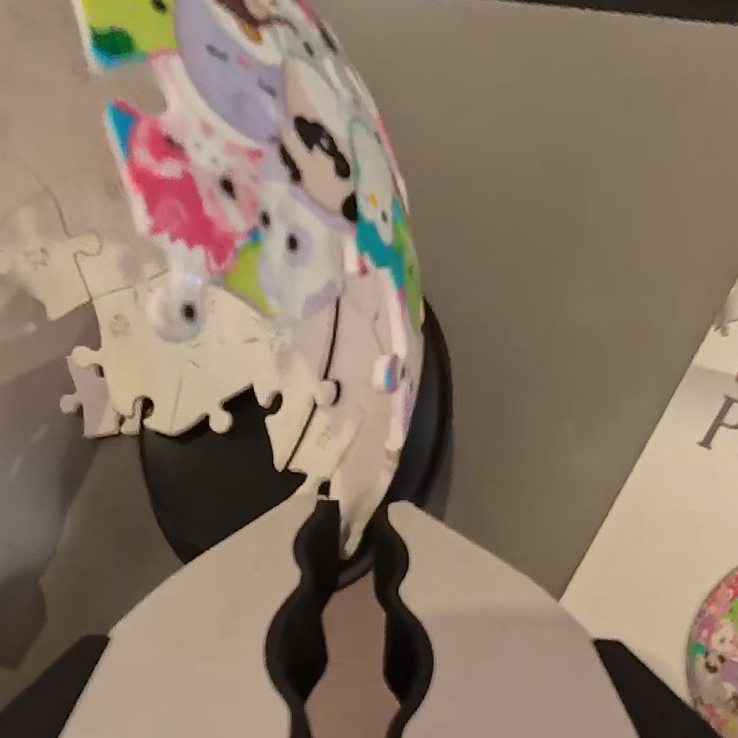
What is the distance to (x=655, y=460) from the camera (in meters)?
0.147

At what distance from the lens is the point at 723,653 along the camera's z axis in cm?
12.8

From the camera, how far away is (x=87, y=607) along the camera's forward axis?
0.677ft

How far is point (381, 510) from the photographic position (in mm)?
120

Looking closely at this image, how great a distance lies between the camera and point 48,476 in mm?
229

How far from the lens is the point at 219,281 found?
93 millimetres

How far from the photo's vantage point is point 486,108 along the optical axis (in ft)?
0.628

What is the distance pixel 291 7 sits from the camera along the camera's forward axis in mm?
116
